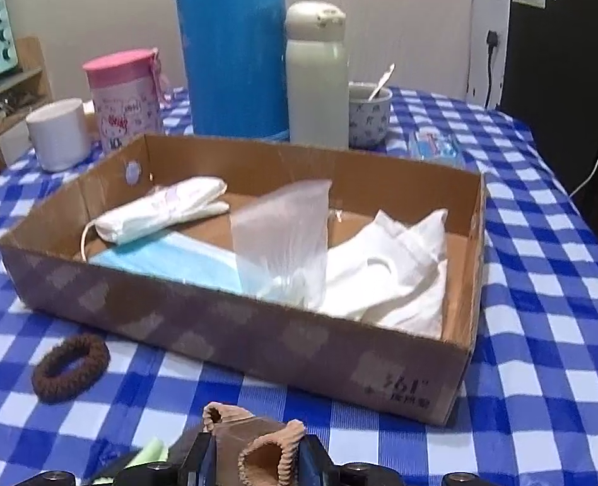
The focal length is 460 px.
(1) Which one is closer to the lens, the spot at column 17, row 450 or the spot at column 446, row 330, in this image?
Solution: the spot at column 17, row 450
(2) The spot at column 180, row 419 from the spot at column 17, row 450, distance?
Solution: 11 centimetres
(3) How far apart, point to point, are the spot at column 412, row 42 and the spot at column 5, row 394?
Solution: 120 centimetres
